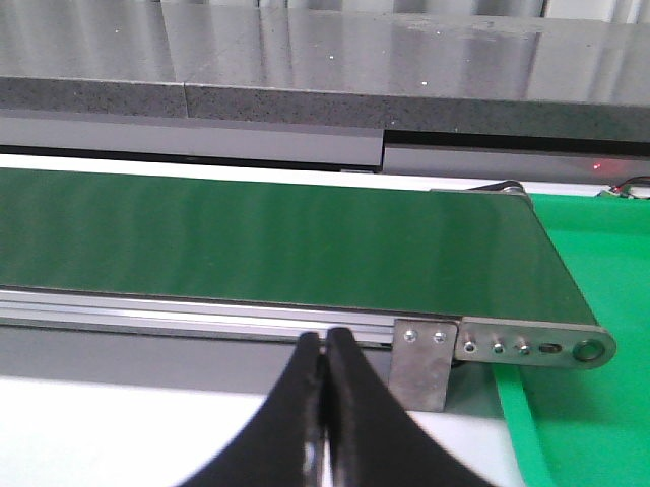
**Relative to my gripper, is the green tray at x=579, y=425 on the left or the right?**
The answer is right.

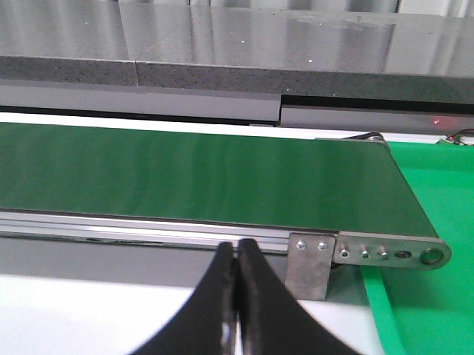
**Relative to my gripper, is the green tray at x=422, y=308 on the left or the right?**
The answer is right.

